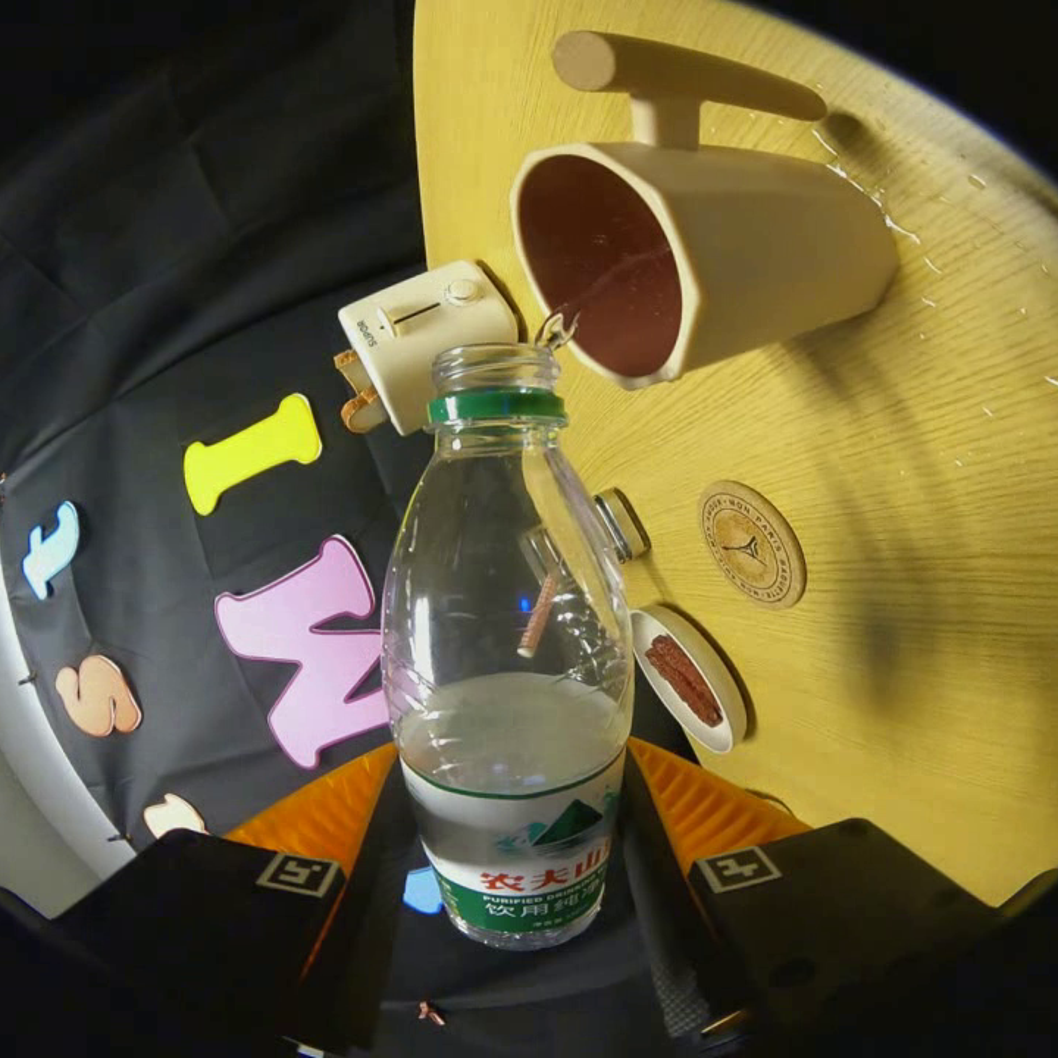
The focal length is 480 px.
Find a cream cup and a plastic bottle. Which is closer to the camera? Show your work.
Cream cup: pixel (731, 250), depth ~ 7.4 cm
Plastic bottle: pixel (510, 647), depth ~ 9.9 cm
Compare the depths: 7.4 < 9.9
Answer: cream cup
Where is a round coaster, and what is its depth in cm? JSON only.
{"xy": [751, 542], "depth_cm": 29.6}
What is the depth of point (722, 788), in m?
0.10
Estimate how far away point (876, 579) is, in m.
0.20
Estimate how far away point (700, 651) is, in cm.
43.6
